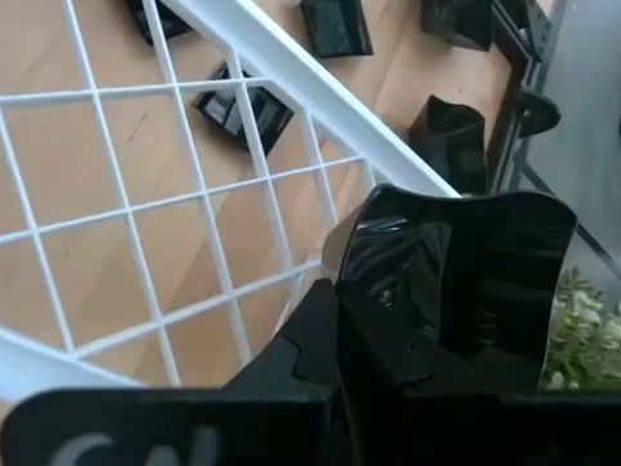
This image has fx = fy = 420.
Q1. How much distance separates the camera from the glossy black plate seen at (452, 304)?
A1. Somewhere near 0.133 m.

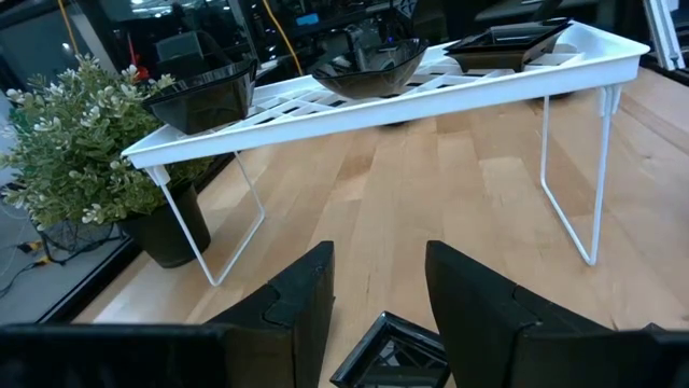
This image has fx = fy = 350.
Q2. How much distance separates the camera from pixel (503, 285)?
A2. Somewhere near 0.074 m.

